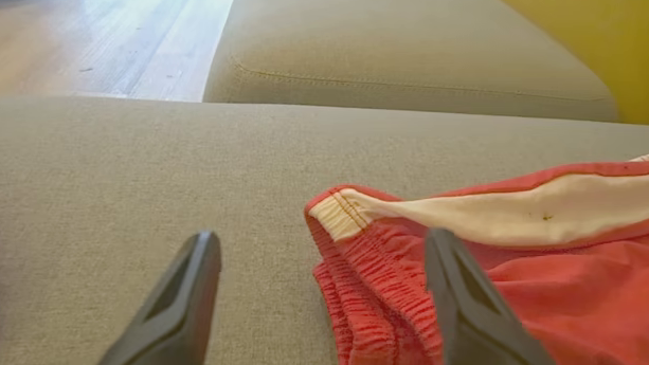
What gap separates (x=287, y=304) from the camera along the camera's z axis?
0.25 meters

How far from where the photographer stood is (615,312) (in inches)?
9.20

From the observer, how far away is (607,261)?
26.4 cm

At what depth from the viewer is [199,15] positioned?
1702mm

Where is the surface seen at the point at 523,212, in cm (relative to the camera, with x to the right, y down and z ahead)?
(10.5, 1.5, 27.6)

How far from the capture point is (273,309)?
0.25 m

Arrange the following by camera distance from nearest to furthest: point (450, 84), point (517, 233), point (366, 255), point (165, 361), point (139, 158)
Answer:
point (165, 361) → point (366, 255) → point (517, 233) → point (139, 158) → point (450, 84)

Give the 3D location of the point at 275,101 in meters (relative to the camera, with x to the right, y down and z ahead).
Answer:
(-0.061, -0.101, 0.630)

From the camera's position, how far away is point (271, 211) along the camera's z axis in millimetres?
314

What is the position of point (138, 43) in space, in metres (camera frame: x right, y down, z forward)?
(-0.534, -0.397, 1.444)

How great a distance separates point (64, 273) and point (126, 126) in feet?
0.56

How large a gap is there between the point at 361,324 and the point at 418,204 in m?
0.07

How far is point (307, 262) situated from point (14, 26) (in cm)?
155.9

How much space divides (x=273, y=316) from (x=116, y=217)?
4.61 inches

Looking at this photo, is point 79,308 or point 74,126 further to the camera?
point 74,126

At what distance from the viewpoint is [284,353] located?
0.757ft

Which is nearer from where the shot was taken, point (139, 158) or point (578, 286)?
point (578, 286)

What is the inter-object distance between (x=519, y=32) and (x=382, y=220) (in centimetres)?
66.6

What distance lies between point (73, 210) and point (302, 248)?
13.7cm

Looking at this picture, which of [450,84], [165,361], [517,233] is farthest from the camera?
[450,84]

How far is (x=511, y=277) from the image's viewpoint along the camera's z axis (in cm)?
23.6

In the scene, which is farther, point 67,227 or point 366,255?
point 67,227

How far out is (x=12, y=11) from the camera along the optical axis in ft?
5.08
